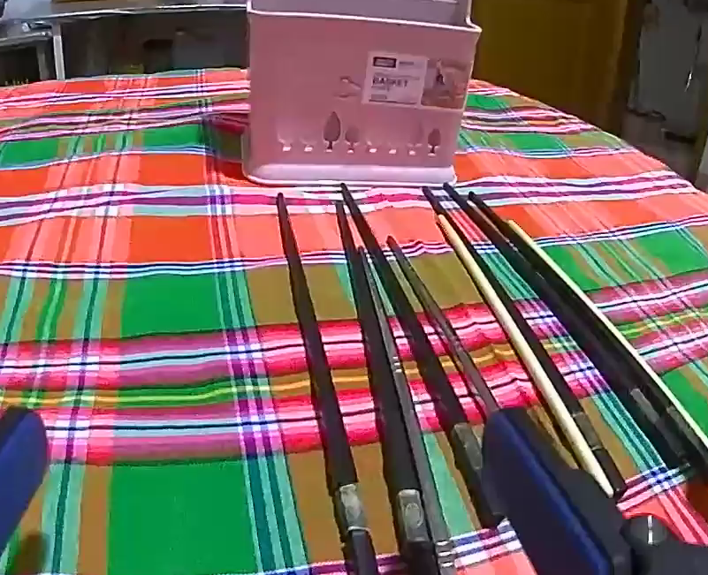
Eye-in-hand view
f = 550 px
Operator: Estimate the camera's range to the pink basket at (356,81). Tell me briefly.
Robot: Looking through the camera, the pink basket at (356,81) is about 12 in away.
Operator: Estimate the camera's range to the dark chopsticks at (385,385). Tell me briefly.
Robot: Looking through the camera, the dark chopsticks at (385,385) is about 8 in away.
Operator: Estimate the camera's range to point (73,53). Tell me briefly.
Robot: Looking through the camera, point (73,53) is about 51 in away.
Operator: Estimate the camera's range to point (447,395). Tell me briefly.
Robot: Looking through the camera, point (447,395) is about 8 in away.
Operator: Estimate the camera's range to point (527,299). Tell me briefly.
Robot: Looking through the camera, point (527,299) is about 10 in away.
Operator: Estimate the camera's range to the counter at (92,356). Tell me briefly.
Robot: Looking through the camera, the counter at (92,356) is about 8 in away.
